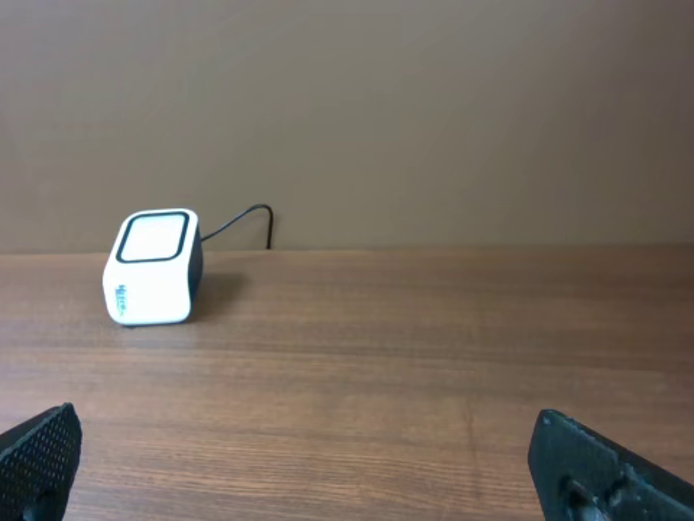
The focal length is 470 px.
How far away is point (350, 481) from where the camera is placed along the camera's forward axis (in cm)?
30.3

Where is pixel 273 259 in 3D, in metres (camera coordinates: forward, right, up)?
(0.610, -0.096, 0.001)

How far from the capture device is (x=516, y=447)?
32.7 centimetres

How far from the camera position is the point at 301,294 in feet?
1.72

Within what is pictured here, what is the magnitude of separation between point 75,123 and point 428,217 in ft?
1.54

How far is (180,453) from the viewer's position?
1.058 ft

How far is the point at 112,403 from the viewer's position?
0.37 metres

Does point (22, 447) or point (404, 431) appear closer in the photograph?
point (22, 447)

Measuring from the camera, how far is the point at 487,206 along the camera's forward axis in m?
0.60

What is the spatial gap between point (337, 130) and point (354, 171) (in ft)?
0.18

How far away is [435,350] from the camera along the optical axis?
16.83 inches

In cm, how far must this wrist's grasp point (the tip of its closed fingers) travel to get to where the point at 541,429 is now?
4.7

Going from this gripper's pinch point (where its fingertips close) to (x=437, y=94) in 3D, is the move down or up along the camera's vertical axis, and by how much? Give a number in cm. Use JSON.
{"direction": "up", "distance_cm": 22.3}

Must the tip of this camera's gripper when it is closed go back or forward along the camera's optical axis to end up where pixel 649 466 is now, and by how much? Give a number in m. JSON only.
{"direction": "back", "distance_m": 0.022}

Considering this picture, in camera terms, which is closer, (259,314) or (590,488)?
(590,488)

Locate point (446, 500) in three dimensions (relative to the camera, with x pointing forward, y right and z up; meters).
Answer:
(0.291, 0.060, -0.146)

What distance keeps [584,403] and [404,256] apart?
286 millimetres

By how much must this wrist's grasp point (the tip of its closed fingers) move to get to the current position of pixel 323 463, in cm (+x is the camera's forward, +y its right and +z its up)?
(22.0, -0.8, -10.2)

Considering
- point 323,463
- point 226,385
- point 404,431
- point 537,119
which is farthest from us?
point 537,119

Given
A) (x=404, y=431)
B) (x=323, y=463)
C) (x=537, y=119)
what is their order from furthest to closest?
(x=537, y=119) → (x=404, y=431) → (x=323, y=463)

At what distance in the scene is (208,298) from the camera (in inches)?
20.60

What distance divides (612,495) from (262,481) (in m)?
0.27

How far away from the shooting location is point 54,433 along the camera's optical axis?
0.08 meters

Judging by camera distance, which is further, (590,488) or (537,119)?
(537,119)

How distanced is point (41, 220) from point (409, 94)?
0.54m

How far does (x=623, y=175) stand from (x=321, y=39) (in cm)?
38.8

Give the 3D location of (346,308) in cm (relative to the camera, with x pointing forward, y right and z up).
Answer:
(49.6, -0.2, -5.1)
